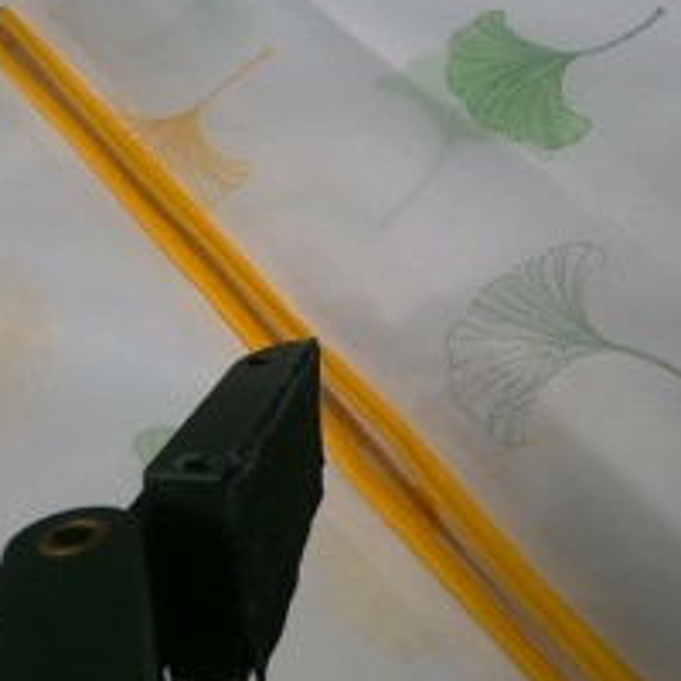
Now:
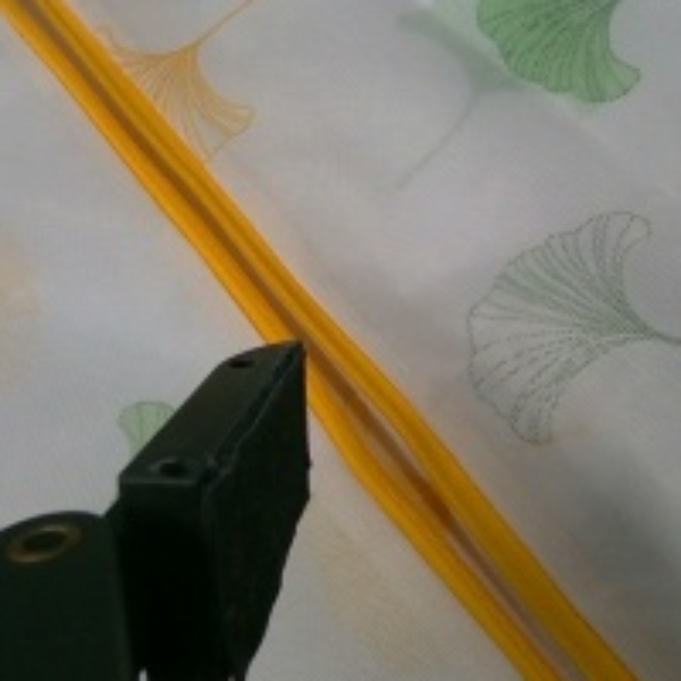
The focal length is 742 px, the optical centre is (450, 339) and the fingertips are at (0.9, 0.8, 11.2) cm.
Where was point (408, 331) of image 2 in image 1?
[393, 353]
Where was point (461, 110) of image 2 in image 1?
[434, 159]
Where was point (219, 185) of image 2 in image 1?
[219, 231]
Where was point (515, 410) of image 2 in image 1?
[492, 418]
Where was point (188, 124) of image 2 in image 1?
[191, 179]
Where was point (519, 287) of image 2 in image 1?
[491, 310]
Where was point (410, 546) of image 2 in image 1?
[402, 543]
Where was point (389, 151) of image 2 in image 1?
[372, 197]
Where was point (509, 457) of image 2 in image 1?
[487, 461]
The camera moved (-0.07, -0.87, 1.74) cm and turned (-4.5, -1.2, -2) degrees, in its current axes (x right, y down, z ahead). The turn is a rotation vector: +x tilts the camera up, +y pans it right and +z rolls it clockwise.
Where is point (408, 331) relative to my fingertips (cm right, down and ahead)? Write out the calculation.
Match in image 1: (393, 353)
Lens distortion: small
Corrected for the turn = (393, 353) rotated by (4.5, 1.2, 2) degrees = (409, 293)
Disparity in y = 293 - 331 = -38 px
Pixels from centre = 293 - 339 = -46 px
Depth = (focal length * move down - pixels from centre * move ahead) / disparity = (742 * (-0.87) - (-46) * 1.74) / (-38) = (-645.54 - (-80.04)) / (-38) = -565.5 / (-38) = 14.9 cm
Right of the camera = (x - centre x) * depth / focal length = (408 - 450) * 14.9 / 742 = -0.8 cm
Down from the camera = (y - centre y) * depth / focal length = (331 - 339) * 14.9 / 742 = -0.2 cm
From the fingertips = (right, down, depth) - fingertips = (-0.8, -0.2, 14.9) - (0.9, 0.8, 11.2) = (-1.7, -1.0, 3.7) cm
Between the fingers? no
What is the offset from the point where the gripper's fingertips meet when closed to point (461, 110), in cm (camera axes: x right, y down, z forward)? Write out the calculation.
Match in image 1: (434, 159)
Lens distortion: small
Corrected for the turn = (434, 159) rotated by (4.5, 1.2, 2) degrees = (457, 96)
Disparity in y = 96 - 110 = -14 px
Pixels from centre = 96 - 339 = -243 px
Depth = (focal length * move down - pixels from centre * move ahead) / disparity = (742 * (-0.87) - (-243) * 1.74) / (-14) = (-645.54 - (-422.82)) / (-14) = -222.72 / (-14) = 15.9 cm
Right of the camera = (x - centre x) * depth / focal length = (461 - 450) * 15.9 / 742 = 0.2 cm
Down from the camera = (y - centre y) * depth / focal length = (110 - 339) * 15.9 / 742 = -4.9 cm
From the fingertips = (right, down, depth) - fingertips = (0.2, -4.9, 15.9) - (0.9, 0.8, 11.2) = (-0.7, -5.7, 4.7) cm
Between the fingers? no
